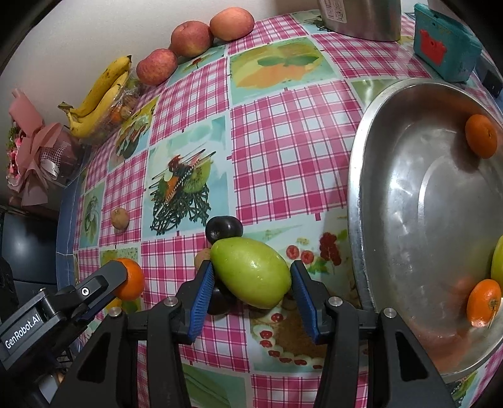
Suppose something hits the orange at x=133, y=287 on the side next to the green fruit at x=248, y=266. Does the orange at x=133, y=287 move left or right in the image?
Answer: Left
Counting items across the picture from one side, which side, left or right, should you count from for the green fruit at x=248, y=266 to be counted before the orange at x=133, y=287?
Answer: Right
